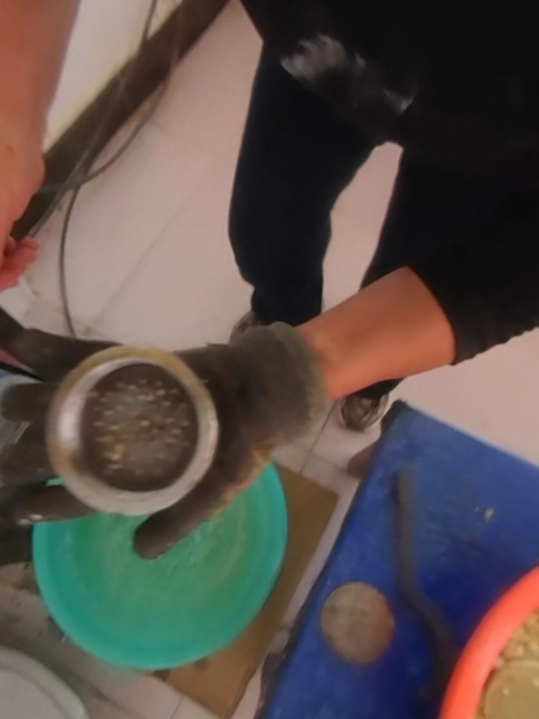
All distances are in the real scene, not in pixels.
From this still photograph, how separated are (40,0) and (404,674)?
0.72 metres

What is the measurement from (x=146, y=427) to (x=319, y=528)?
80.3 cm

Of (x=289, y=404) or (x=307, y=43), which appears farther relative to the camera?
(x=289, y=404)

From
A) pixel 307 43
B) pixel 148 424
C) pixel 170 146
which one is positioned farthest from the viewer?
pixel 170 146

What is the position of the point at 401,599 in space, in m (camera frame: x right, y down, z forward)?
(0.160, 0.291, 0.572)

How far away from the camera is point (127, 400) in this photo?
1.048 feet

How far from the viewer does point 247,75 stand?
1457 millimetres

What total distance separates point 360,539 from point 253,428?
352 millimetres

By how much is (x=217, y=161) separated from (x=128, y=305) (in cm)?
50.8

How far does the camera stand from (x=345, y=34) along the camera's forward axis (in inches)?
9.92

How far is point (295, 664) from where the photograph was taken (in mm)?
556

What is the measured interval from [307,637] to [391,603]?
0.357 feet

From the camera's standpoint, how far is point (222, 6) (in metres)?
1.46

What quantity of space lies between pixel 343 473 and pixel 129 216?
85.5cm

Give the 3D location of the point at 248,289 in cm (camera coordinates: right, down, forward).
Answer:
(-6.1, -20.4, 136.7)

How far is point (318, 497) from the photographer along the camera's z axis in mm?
1064

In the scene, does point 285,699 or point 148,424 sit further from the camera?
point 285,699

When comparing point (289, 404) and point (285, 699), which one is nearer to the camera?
point (289, 404)

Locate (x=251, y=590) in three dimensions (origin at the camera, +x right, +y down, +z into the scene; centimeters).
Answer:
(-3.2, 40.1, 82.0)

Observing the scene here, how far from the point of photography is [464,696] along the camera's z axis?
0.39 metres

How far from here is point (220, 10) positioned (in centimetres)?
146.0

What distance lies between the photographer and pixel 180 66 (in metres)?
1.40

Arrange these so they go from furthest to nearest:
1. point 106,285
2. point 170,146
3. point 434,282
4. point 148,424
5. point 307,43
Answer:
point 170,146
point 106,285
point 434,282
point 148,424
point 307,43
